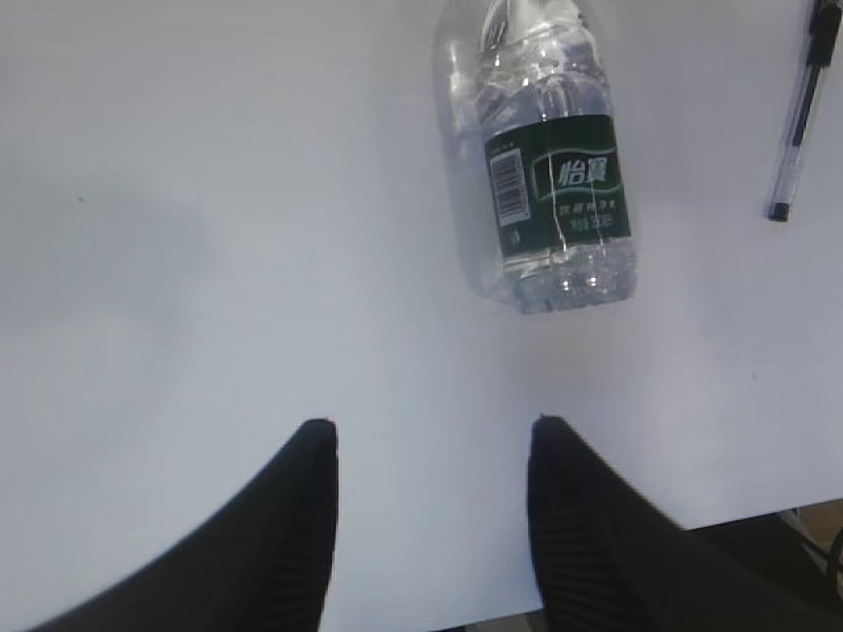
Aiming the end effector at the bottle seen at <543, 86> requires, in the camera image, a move up.
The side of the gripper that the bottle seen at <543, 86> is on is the right.
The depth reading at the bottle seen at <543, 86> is 279 mm.
